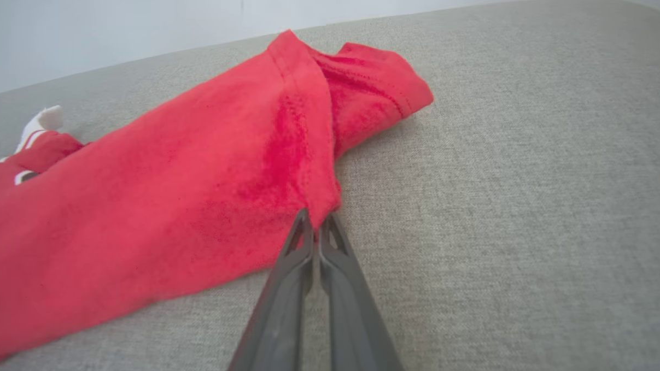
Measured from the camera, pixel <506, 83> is 171 mm away.
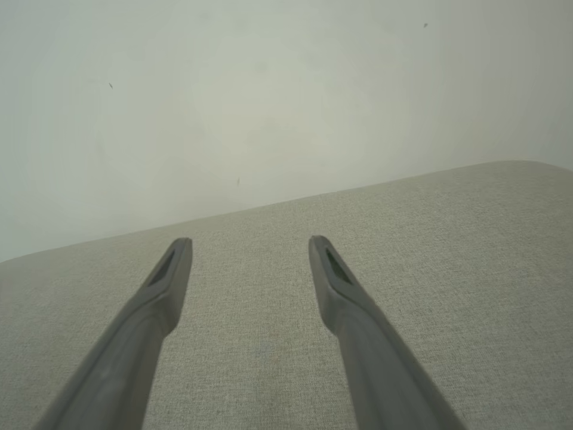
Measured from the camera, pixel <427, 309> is 227 mm away.
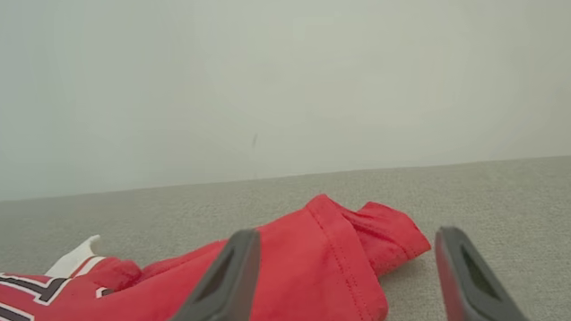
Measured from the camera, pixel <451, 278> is 88 mm away.
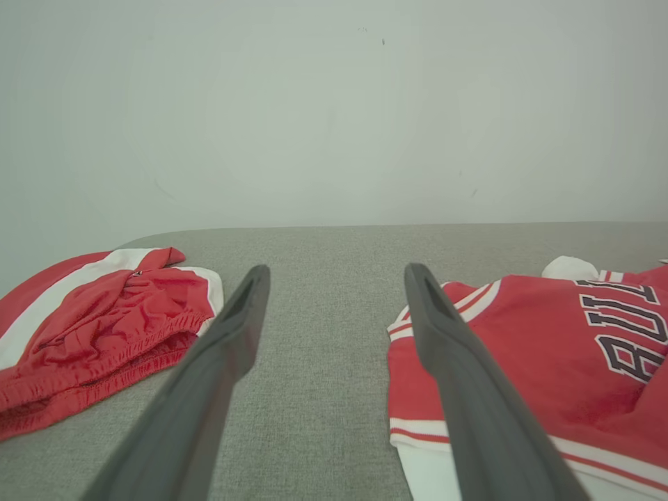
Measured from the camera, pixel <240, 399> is 223 mm away.
